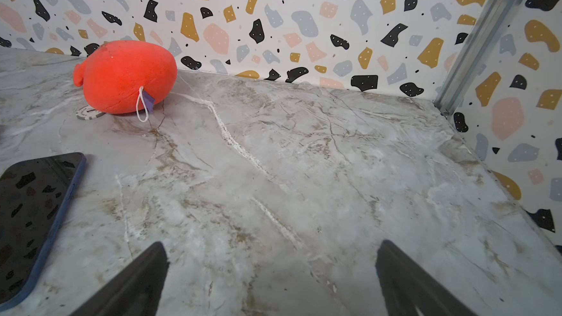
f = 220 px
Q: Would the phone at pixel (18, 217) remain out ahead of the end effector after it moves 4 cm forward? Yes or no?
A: Yes
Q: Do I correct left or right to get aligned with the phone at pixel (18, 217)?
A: Left
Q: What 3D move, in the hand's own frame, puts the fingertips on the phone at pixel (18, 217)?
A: Left 23.3 cm, then down 6.8 cm, then forward 8.3 cm
